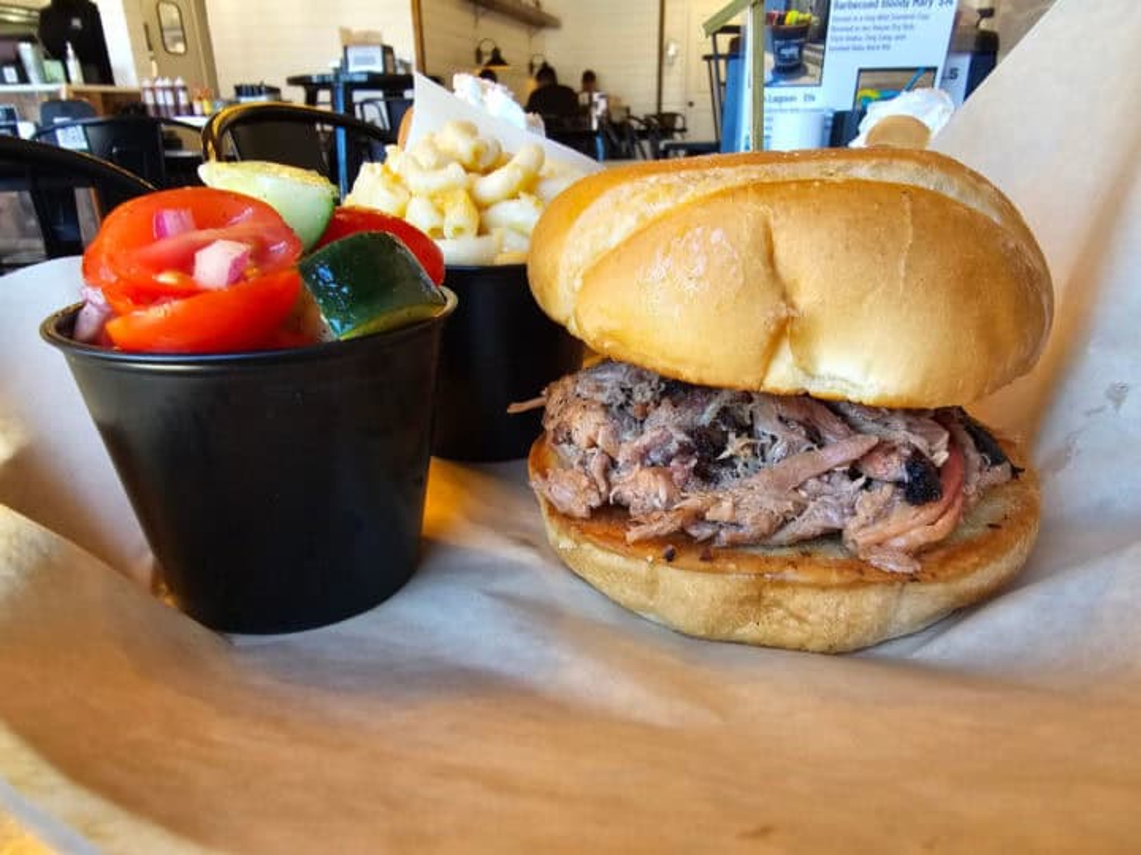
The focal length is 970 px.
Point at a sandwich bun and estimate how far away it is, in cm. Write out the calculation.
Pixel: (799, 273)
Edge pixels: (533, 254), (1051, 296)
Apparent size = √((1051 - 533)² + (296 - 254)²) = 520 px
True size ≈ 10.8 cm
Depth = focal length × true size / apparent size = 970 × 10.8 / 520 = 20.1 cm
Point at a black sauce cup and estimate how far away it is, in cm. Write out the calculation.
Pixel: (270, 469)
Edge pixels: (92, 418), (422, 507)
Apparent size = √((422 - 92)² + (507 - 418)²) = 342 px
True size ≈ 7.0 cm
Depth = focal length × true size / apparent size = 970 × 7.0 / 342 = 19.9 cm
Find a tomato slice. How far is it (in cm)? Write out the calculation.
Pixel: (175, 254)
Edge pixels: (83, 265), (284, 222)
Apparent size = √((284 - 83)² + (265 - 222)²) = 206 px
True size ≈ 3.9 cm
Depth = focal length × true size / apparent size = 970 × 3.9 / 206 = 18.4 cm
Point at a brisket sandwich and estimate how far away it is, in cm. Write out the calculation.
Pixel: (789, 391)
Edge pixels: (699, 159), (885, 638)
Apparent size = √((885 - 699)² + (638 - 159)²) = 514 px
True size ≈ 11.1 cm
Depth = focal length × true size / apparent size = 970 × 11.1 / 514 = 20.9 cm
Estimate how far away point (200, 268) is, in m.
0.178
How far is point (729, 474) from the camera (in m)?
0.220
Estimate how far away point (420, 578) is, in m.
0.230
